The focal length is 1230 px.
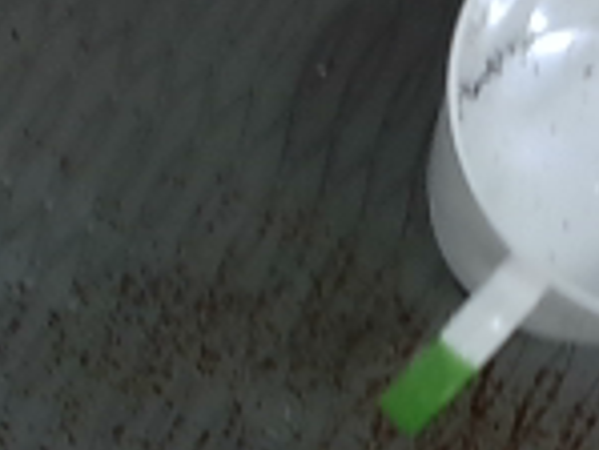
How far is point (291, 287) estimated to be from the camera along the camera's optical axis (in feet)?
0.838

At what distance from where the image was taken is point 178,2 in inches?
10.48

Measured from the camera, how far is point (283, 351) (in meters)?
0.252

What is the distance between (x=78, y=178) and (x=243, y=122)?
36 millimetres

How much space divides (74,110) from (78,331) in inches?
1.84

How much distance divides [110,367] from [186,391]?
1.6cm

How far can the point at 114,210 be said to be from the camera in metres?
0.258

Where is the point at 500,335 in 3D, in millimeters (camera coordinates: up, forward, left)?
(-16, 180, -30)

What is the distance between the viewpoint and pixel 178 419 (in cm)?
24.9

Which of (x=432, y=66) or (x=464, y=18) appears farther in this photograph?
(x=432, y=66)

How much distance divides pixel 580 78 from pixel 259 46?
0.220 ft

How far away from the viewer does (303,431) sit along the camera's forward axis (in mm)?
249

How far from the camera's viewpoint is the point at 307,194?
0.851 ft

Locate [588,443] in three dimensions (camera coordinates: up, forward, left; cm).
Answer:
(-4.5, 24.9, -5.9)

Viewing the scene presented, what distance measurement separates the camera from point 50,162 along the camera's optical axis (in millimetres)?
259

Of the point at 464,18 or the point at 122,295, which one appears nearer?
the point at 464,18

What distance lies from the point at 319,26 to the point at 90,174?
5.8 cm

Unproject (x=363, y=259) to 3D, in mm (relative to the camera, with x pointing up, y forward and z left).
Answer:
(-7, 257, -13)

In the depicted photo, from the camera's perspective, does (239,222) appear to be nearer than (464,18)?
No

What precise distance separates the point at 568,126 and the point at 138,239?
0.091 meters

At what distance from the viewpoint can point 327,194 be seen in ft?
0.851
